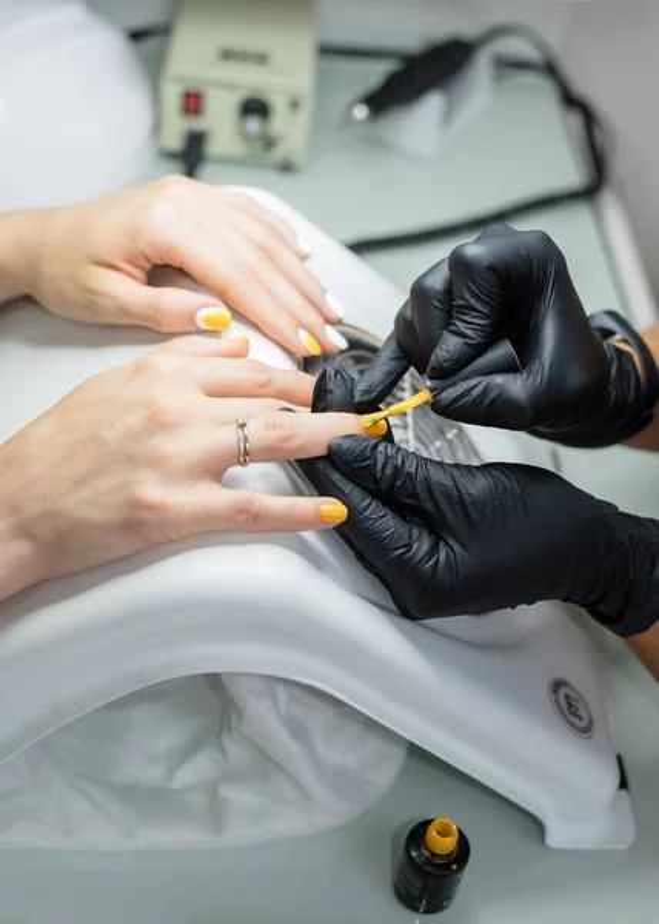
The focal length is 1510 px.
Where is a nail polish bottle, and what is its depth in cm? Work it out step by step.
Location: (431, 866)
Endpoints: (418, 912), (447, 818)
Apparent size = √((447 - 418)² + (912 - 818)²) = 98 px
Actual size ≈ 4.8 cm
Depth = focal length · actual size / apparent size = 1510 · 4.8 / 98 = 74.0 cm
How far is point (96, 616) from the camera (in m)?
0.68
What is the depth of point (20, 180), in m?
1.01
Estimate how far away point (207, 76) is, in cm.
108.4
